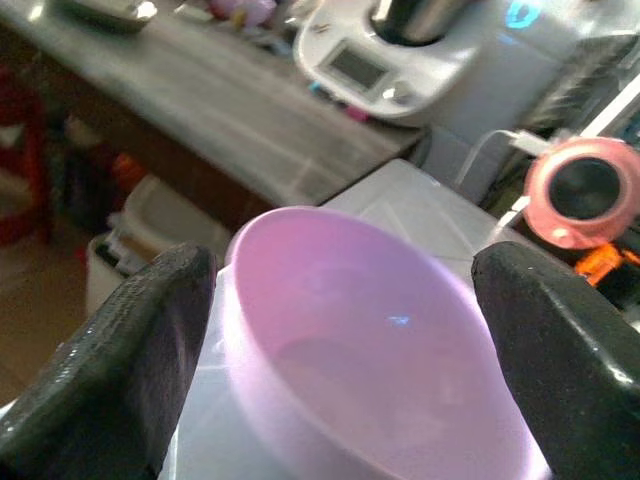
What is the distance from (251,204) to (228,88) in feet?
0.611

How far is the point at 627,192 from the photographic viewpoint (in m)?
0.483

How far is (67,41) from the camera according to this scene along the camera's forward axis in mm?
410

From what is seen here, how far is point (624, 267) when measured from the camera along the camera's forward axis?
18.80 inches

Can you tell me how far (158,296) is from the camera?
69 millimetres

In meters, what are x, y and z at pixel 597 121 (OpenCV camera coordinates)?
(0.355, -0.141, 0.501)

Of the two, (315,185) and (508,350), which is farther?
(315,185)

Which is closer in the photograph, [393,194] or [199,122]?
[199,122]

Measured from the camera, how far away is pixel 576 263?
532 mm

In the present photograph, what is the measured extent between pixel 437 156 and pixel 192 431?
835 millimetres

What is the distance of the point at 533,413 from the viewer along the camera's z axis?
75 mm

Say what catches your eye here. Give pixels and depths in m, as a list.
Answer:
- bowl [340,340]: 0.204 m

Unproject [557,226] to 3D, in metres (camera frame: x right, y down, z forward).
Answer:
(0.322, -0.010, 0.532)

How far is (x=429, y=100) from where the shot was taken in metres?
0.671

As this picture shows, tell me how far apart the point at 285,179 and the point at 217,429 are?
9.92 inches

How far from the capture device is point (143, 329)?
0.063 metres

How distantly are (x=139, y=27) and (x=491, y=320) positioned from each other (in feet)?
1.820

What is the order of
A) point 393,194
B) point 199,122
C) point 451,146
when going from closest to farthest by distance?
1. point 199,122
2. point 393,194
3. point 451,146
